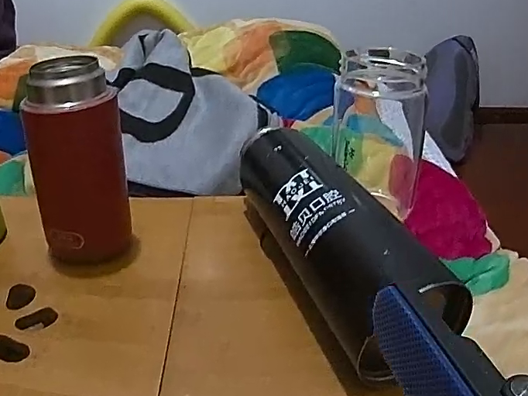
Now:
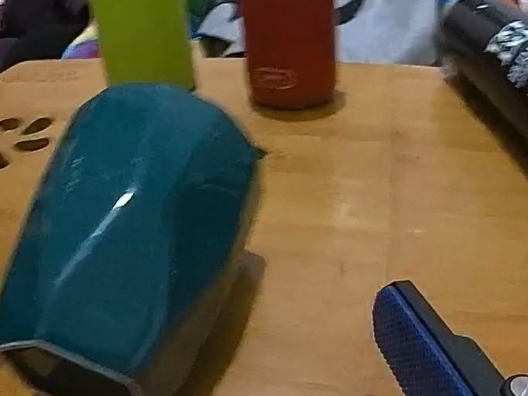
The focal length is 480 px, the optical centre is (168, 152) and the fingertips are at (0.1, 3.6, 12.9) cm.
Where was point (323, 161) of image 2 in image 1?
[106, 324]
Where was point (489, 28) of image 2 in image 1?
[285, 169]
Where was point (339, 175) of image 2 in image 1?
[118, 339]
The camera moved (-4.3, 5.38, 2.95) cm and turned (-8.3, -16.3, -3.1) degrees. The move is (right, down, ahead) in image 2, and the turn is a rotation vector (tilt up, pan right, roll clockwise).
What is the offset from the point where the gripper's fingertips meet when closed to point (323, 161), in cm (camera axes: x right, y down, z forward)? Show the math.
Match in image 1: (106, 324)
Lens distortion: too large to triangulate
Depth: about 23.6 cm
Right of the camera: about 7.9 cm
Down from the camera: about 0.5 cm
From the fingertips = (right, down, depth) - fingertips = (7.9, 0.5, 23.6) - (0.1, 3.6, 12.9) = (7.8, -3.1, 10.7) cm
Between the fingers? no
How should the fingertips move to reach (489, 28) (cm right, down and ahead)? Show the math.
Match in image 1: (285, 169)
Lens distortion: too large to triangulate
Depth: about 23.2 cm
Right of the camera: about 19.1 cm
Down from the camera: about -7.4 cm
From the fingertips = (right, down, depth) - fingertips = (19.1, -7.4, 23.2) - (0.1, 3.6, 12.9) = (19.0, -11.0, 10.3) cm
Between the fingers? no
